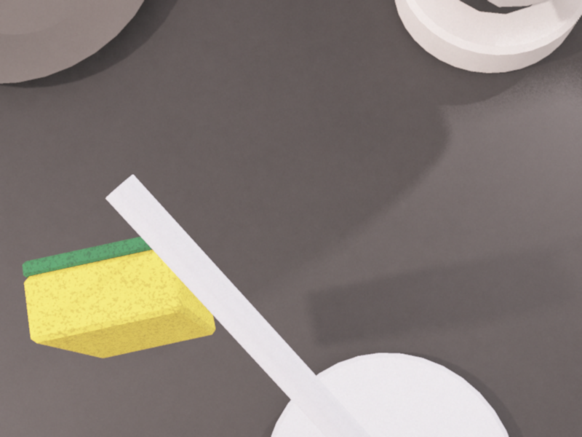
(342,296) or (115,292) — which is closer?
(115,292)

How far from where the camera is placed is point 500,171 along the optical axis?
19.71 inches

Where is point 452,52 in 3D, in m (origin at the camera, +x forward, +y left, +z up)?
(0.503, -0.112, 0.115)

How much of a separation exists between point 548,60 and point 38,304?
1.309 feet

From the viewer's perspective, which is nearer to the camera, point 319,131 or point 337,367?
point 337,367

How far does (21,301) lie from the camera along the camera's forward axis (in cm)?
49.1

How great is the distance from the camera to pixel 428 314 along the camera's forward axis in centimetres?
47.8

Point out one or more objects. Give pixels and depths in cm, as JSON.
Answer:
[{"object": "sponge", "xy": [110, 301], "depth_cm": 27.8}]

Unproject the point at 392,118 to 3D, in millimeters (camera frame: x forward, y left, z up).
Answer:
(514, -72, 71)

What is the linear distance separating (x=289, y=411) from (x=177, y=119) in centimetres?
21.8

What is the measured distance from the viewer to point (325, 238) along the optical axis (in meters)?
0.494

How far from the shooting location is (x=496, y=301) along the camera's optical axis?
18.84 inches

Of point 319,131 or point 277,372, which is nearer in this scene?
point 277,372

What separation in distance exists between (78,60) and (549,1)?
1.075 feet

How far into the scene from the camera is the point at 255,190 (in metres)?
0.504

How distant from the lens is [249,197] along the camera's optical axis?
50.3 cm

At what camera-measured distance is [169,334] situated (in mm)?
332

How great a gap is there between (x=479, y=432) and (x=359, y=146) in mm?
204
